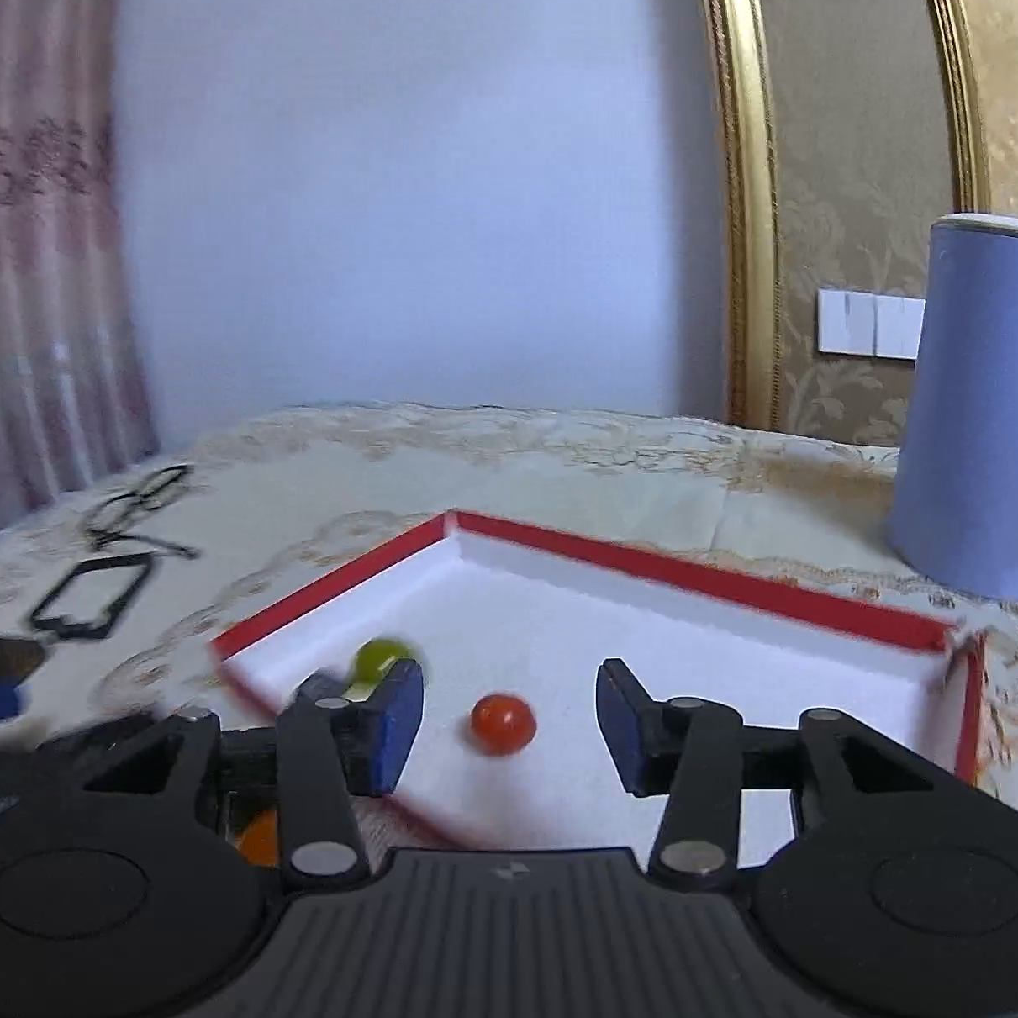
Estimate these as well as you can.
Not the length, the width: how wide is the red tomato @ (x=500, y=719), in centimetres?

about 2.6 centimetres

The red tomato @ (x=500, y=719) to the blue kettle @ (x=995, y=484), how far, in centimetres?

about 30.7 centimetres

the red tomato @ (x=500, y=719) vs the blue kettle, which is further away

the blue kettle

